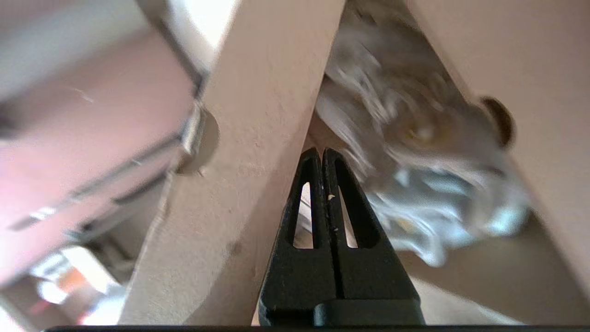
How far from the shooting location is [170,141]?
114.8 cm

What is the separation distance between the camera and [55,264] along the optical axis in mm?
1069

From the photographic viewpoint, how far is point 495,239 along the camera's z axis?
0.333 m
